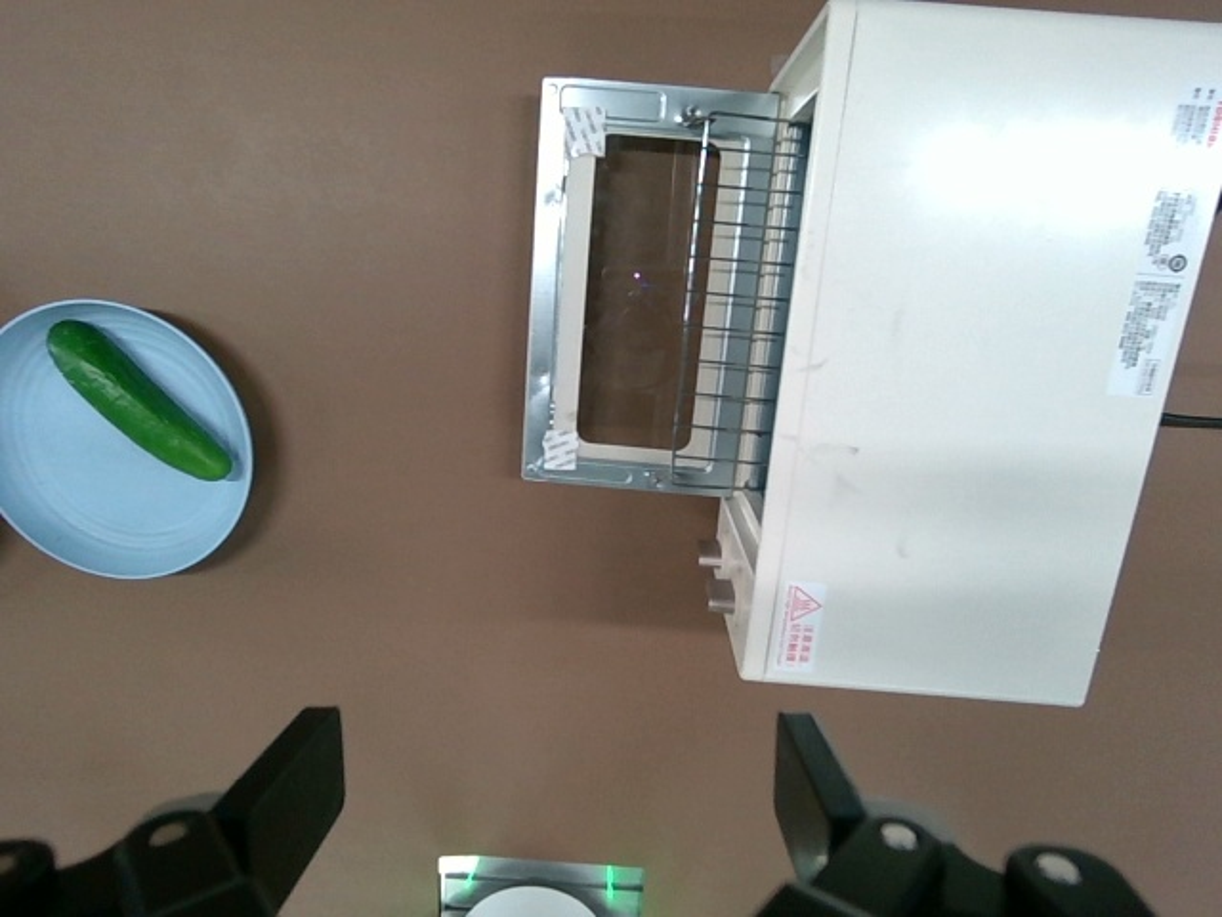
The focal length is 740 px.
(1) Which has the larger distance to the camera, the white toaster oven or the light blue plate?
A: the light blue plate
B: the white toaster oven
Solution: A
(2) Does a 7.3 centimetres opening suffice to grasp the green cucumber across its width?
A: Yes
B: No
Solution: A
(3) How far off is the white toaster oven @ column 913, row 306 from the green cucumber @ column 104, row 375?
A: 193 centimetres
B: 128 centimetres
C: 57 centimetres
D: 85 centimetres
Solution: C
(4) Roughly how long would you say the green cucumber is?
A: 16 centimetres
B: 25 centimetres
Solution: A
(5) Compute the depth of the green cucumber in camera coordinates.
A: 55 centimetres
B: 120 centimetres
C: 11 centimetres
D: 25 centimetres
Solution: A
